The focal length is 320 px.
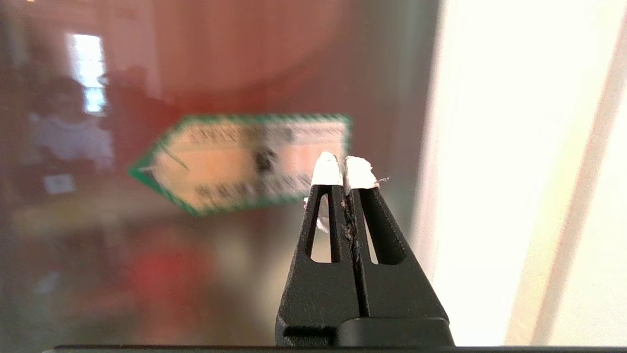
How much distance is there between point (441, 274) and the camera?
57.1 cm
